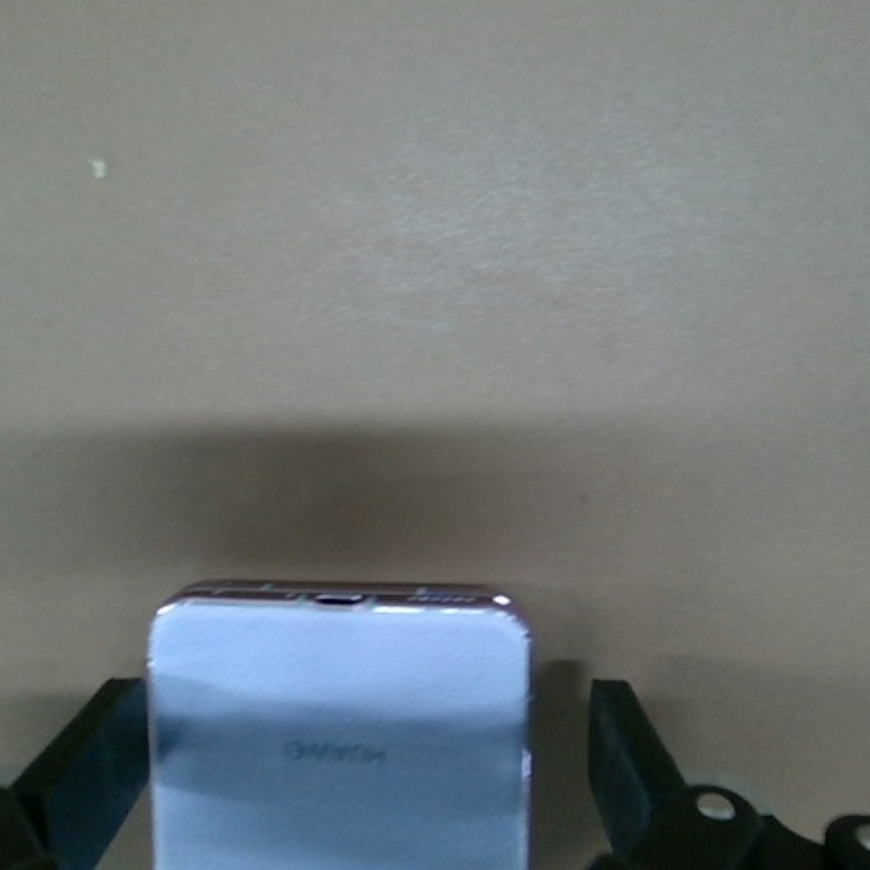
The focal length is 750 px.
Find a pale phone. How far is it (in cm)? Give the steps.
Pixel: (340, 725)
Edge pixels: (152, 725), (526, 725)
Span in the image = 526 − 152 = 374 px
Physical span ≈ 7.2 cm
Distance from the camera = focal length × physical span / span in the image = 750 × 7.2 / 374 = 14.4 cm
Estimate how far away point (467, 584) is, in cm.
15.8
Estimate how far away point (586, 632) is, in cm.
15.8
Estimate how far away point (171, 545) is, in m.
0.157
